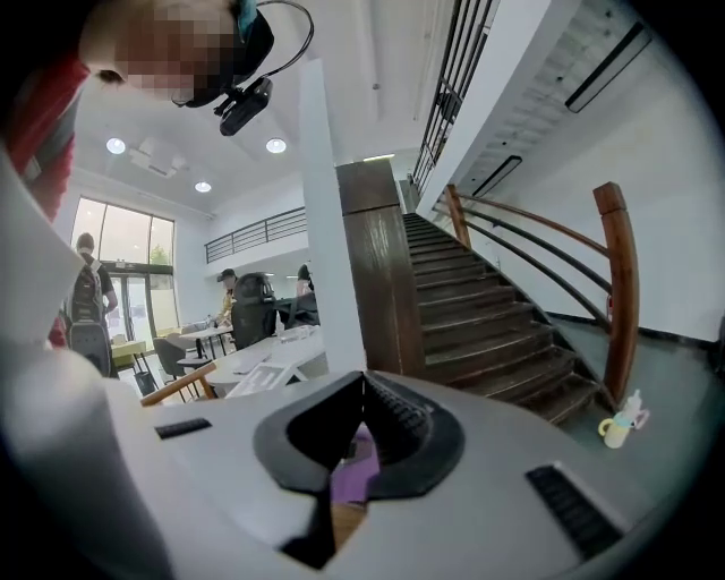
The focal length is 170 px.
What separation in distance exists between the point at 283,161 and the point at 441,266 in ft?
17.996

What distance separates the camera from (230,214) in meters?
4.669

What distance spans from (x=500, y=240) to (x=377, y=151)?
4.611 metres

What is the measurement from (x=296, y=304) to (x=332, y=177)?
2.836 ft

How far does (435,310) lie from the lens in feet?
4.384

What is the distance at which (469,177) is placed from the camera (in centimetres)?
234.1

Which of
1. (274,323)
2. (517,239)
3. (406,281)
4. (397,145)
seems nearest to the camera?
(406,281)

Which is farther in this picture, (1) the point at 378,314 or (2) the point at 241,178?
(2) the point at 241,178

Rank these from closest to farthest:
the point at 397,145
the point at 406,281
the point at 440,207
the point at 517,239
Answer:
the point at 406,281 → the point at 517,239 → the point at 440,207 → the point at 397,145

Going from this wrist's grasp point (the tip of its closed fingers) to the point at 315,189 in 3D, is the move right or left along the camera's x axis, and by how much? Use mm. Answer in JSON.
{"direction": "left", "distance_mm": 122}

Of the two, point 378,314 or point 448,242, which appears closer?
point 378,314

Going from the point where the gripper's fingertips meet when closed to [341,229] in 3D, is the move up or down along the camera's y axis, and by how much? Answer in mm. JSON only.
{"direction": "up", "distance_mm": 195}

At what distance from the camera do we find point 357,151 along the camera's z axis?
13.994 feet

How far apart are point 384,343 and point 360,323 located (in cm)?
7.7

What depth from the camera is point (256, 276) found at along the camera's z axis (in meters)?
0.922

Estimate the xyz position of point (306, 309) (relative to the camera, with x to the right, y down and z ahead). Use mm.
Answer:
(-379, 146, 1092)

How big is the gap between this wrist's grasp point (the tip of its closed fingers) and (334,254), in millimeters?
337

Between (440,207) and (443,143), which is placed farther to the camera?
(440,207)

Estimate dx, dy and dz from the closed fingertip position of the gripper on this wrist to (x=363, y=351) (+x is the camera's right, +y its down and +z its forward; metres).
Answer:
(0.005, 0.106, 0.303)

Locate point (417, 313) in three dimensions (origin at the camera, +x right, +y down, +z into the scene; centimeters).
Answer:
(12.7, 6.1, 39.3)

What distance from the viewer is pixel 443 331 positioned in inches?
44.66

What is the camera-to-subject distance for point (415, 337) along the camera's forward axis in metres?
0.395

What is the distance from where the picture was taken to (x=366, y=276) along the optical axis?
15.83 inches

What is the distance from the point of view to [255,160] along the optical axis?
404.9cm

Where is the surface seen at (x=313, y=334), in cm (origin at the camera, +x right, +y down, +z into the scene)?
(-26.5, 24.7, 86.0)

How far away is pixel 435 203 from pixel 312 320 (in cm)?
311.1

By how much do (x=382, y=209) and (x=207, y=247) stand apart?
23.448 ft
